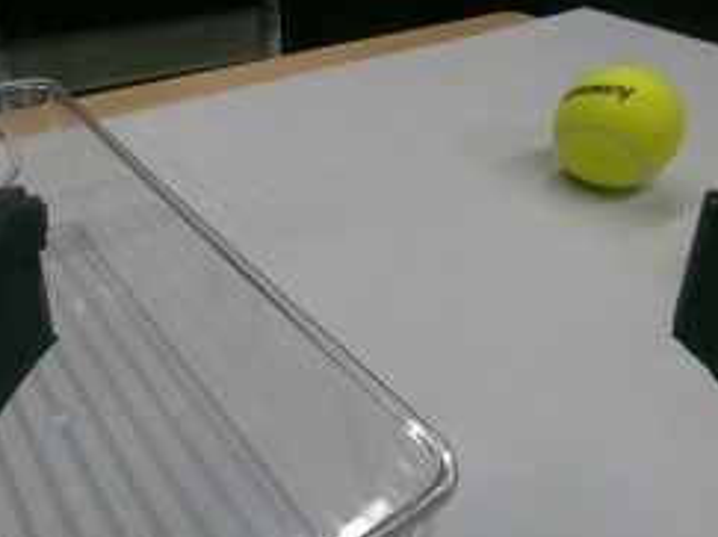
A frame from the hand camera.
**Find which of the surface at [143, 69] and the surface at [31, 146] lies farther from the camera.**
the surface at [143, 69]

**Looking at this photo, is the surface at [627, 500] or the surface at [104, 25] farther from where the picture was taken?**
the surface at [104, 25]

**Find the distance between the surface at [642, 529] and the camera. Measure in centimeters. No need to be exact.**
19 centimetres

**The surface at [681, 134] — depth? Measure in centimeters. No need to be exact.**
34 centimetres

